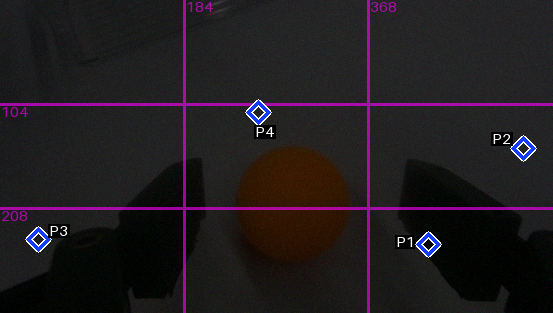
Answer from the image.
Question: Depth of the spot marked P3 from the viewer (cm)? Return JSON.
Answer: {"value_cm": 12.2}

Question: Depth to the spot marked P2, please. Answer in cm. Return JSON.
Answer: {"value_cm": 13.7}

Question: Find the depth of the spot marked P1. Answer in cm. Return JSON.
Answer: {"value_cm": 8.1}

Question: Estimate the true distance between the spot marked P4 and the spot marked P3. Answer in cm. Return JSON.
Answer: {"value_cm": 11.6}

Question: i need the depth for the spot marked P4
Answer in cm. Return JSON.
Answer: {"value_cm": 15.4}

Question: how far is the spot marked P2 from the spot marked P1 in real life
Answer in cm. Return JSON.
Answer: {"value_cm": 10.0}

